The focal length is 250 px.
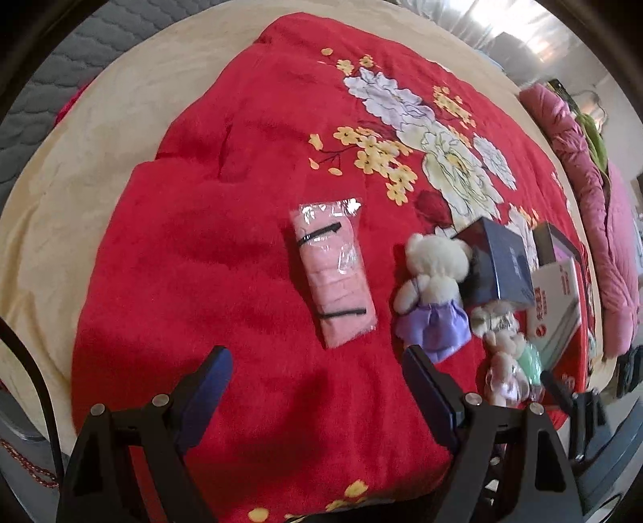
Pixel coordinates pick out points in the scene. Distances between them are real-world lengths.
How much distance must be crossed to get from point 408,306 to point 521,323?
0.197 metres

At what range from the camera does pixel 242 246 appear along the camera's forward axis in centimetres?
15.9

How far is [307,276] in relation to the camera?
160 mm

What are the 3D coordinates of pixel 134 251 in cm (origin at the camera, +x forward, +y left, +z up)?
(13.5, 12.8, 2.0)

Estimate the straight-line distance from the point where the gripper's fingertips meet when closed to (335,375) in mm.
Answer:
46

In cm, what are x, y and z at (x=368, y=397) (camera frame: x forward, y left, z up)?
(16.4, -3.6, -8.5)

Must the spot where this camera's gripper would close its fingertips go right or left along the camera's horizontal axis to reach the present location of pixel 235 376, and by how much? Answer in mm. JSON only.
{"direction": "left", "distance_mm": 53}

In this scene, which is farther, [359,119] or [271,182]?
[359,119]

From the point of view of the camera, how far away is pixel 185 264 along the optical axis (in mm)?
150

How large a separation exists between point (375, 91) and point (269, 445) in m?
0.421

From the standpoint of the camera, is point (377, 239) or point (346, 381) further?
point (377, 239)

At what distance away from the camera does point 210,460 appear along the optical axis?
0.387 feet

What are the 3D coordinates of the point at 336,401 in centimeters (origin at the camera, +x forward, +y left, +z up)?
(15.6, -1.2, -8.3)

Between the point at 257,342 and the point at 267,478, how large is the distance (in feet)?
0.315

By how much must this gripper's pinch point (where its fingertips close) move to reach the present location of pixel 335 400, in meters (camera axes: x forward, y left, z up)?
(0.026, -0.012, -0.048)

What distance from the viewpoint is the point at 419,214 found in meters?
0.219

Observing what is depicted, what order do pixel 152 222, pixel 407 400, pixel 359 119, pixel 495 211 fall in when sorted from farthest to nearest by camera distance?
1. pixel 495 211
2. pixel 359 119
3. pixel 407 400
4. pixel 152 222

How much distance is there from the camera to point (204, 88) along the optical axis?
7.65 inches

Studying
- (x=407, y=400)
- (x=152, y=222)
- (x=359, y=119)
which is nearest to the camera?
(x=152, y=222)

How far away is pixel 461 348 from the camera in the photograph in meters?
0.204

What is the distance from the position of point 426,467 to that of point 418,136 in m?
0.366

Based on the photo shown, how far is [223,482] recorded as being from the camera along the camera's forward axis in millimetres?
114

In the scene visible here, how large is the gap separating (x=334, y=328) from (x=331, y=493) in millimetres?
125

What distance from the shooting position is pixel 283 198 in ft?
0.580

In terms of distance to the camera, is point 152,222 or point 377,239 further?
point 377,239

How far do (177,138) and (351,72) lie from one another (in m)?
0.275

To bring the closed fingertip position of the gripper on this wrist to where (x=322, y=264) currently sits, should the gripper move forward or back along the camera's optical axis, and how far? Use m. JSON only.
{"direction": "forward", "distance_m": 0.027}
